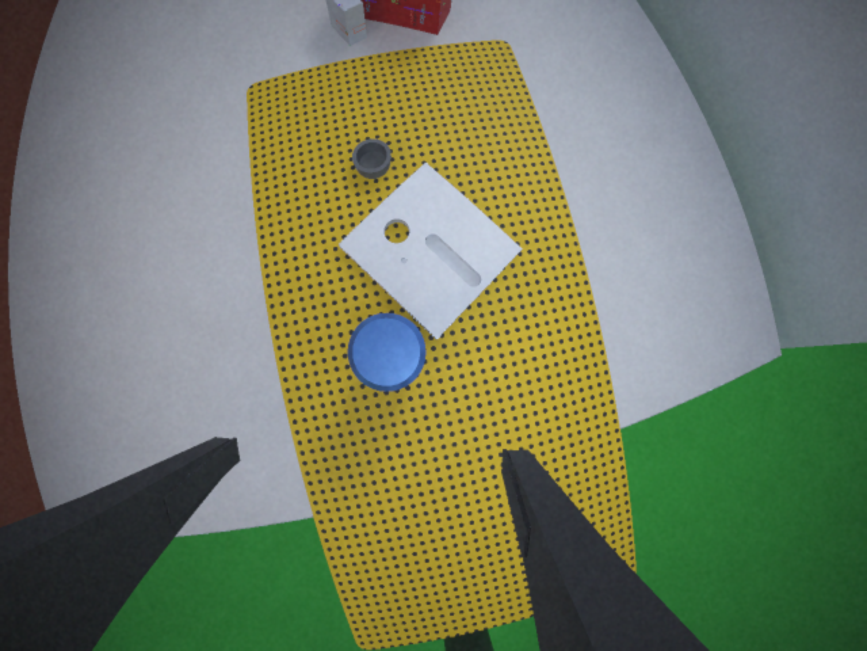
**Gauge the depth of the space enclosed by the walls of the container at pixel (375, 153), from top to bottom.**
around 2 cm

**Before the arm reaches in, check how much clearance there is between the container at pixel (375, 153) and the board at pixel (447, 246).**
around 2 cm

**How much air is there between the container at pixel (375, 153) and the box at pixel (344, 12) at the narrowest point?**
around 16 cm

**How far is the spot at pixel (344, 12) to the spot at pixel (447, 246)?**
around 30 cm

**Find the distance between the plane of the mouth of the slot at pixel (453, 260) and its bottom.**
around 1 cm

